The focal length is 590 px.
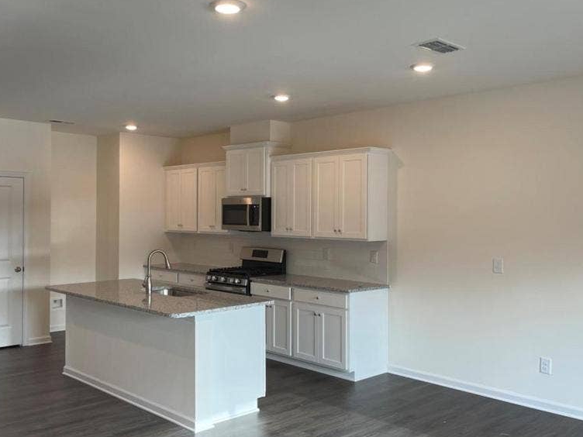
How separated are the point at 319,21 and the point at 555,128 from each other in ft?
7.80

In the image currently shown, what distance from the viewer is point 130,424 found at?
4130mm

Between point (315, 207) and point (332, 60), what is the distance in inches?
84.4

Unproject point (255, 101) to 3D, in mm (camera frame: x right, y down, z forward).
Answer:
(-336, -1086, 5416)

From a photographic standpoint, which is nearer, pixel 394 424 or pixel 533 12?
pixel 533 12

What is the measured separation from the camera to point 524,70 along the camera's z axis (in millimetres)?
4308

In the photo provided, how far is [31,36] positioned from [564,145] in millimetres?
3838

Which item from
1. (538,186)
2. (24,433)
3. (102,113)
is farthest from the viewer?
(102,113)

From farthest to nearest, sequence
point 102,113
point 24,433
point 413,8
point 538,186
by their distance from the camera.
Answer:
point 102,113, point 538,186, point 24,433, point 413,8

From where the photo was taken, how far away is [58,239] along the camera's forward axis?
24.7 ft

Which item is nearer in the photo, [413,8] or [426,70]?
[413,8]

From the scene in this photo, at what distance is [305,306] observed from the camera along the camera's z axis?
18.6 feet

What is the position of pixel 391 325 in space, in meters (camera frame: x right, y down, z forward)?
(0.96, 1.04, 5.67)

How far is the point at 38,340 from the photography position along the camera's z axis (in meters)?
6.79

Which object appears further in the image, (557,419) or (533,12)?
(557,419)

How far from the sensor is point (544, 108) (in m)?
4.67

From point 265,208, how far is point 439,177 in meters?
1.96

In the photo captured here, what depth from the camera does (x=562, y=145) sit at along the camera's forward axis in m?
4.58

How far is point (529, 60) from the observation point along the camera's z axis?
403 centimetres

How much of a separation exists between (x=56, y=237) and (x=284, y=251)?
122 inches

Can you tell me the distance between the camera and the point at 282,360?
6108 millimetres

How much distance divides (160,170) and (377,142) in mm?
3396

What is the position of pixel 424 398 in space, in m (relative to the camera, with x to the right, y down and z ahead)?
(1.10, 1.50, 4.89)
